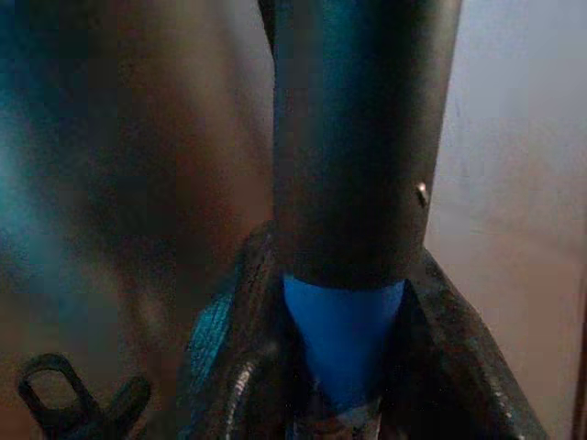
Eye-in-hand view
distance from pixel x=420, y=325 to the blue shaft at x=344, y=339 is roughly 0.5 in
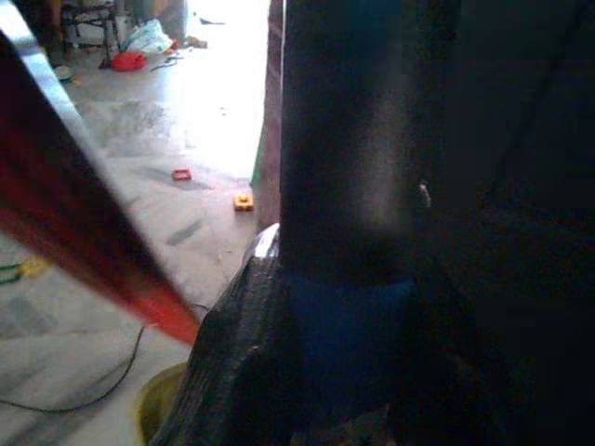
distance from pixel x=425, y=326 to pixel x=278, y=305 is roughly 1.0 in
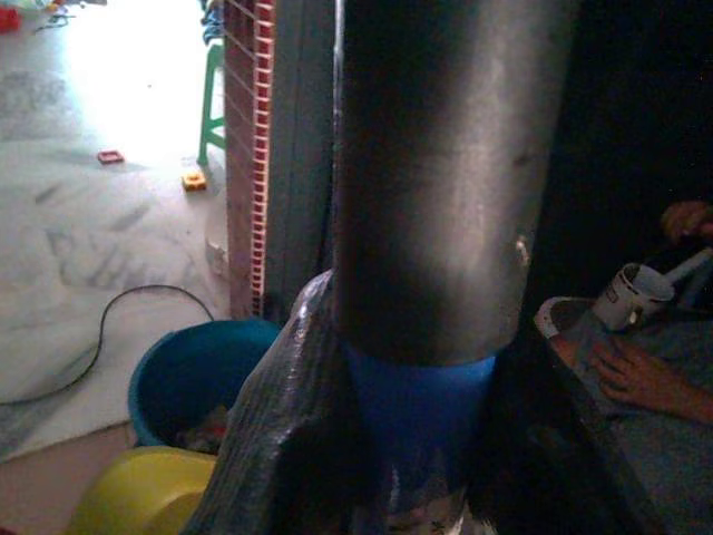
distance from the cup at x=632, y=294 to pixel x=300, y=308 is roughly 28.8 in
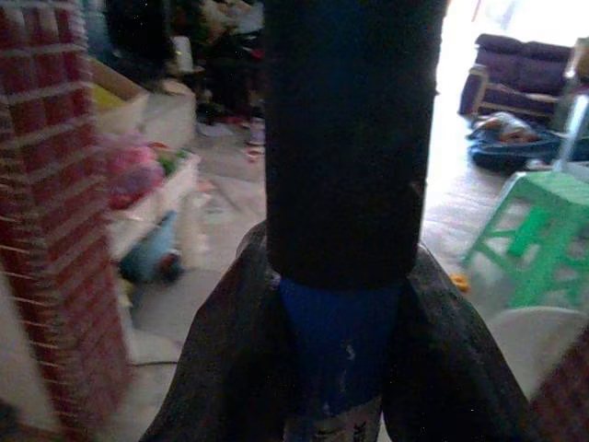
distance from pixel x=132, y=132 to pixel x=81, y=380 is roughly 21.2 in
